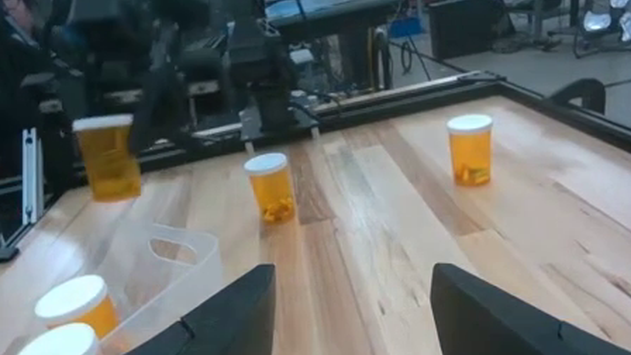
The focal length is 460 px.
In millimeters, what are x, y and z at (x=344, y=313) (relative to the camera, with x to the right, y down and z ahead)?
(22, 103, 343)

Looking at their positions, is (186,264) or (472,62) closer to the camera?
(186,264)

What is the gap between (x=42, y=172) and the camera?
2.275ft

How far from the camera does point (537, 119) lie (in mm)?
628

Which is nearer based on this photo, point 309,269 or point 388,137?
point 309,269

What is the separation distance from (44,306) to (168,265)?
16.3cm

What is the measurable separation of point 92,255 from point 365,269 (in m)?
0.319

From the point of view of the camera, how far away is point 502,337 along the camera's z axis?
7.2 centimetres

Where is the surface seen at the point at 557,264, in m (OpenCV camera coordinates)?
(0.186, 0.067, 0.349)

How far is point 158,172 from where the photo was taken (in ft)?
2.409

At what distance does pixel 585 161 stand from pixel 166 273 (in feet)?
1.481

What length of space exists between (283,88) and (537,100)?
36.7 centimetres

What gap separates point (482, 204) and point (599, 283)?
5.60 inches

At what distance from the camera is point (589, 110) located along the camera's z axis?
587 mm

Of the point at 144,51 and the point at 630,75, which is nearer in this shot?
the point at 144,51

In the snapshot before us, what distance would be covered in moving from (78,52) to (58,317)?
0.219 m

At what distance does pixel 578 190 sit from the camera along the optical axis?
0.440 meters

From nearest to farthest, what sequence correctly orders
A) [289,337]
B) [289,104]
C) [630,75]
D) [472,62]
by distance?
[289,337] → [289,104] → [630,75] → [472,62]

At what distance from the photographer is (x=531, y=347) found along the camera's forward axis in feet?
0.213

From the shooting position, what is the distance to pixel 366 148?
25.69 inches

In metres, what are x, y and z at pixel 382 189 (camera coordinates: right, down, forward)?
(0.076, 0.014, 0.525)

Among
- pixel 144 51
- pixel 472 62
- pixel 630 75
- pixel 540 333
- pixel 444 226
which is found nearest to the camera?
pixel 540 333

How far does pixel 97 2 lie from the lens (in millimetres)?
374
